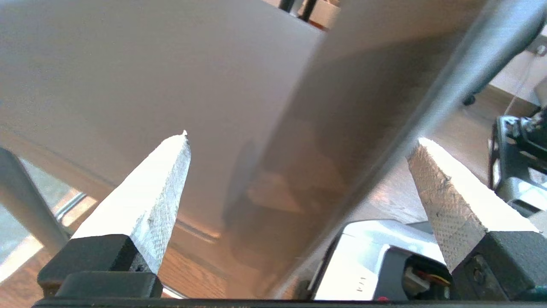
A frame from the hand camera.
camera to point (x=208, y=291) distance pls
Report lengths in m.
0.692 metres
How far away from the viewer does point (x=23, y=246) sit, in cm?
65.2 centimetres
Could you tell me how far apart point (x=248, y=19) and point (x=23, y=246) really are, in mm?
742 millimetres
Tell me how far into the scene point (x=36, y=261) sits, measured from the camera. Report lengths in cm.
63.6 centimetres
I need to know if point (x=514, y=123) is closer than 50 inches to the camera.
Yes
